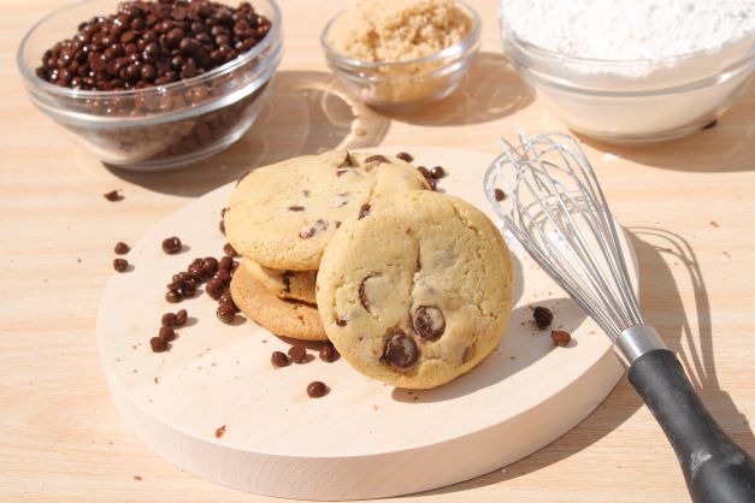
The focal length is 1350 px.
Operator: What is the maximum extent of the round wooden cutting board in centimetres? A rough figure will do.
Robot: 18
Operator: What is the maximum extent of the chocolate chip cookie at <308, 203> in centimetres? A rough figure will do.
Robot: 7
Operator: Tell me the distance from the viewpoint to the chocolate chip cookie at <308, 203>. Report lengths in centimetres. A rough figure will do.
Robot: 51
